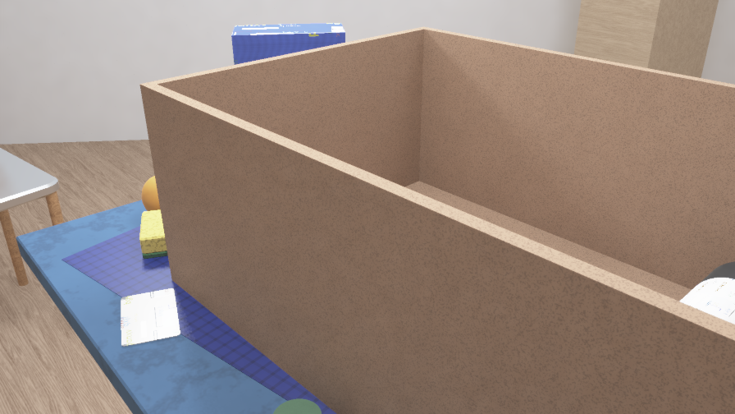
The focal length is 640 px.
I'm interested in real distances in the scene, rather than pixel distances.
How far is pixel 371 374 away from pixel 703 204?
397 mm

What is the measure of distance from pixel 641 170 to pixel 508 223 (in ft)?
0.61

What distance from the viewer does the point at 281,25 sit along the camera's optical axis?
848 millimetres

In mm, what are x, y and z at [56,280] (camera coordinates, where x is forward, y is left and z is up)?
(711, 344, -81)

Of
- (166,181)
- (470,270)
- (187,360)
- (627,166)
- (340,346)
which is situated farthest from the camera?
(627,166)

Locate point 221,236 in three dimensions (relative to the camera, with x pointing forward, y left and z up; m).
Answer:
(0.584, 0.132, -0.027)

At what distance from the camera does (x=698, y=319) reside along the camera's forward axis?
0.906 ft

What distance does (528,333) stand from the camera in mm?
345

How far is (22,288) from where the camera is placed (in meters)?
2.00

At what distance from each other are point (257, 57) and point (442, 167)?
289 millimetres

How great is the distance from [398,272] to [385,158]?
47.4cm

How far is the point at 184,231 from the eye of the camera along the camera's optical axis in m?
0.64

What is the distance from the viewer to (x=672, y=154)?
0.65 m

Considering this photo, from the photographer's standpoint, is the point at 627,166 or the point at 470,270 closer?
the point at 470,270

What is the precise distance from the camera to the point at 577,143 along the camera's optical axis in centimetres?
73.0

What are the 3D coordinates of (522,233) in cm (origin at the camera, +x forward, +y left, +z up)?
(79.5, -19.2, -3.3)

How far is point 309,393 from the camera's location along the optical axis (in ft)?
1.80

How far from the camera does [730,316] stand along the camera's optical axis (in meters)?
0.52

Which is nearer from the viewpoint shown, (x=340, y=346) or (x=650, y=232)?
(x=340, y=346)

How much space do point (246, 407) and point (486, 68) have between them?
0.49 metres

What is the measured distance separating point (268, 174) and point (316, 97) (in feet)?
0.93

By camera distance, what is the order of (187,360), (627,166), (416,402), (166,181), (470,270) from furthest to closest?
(627,166) > (166,181) > (187,360) > (416,402) > (470,270)

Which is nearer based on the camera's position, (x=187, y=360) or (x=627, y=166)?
(x=187, y=360)
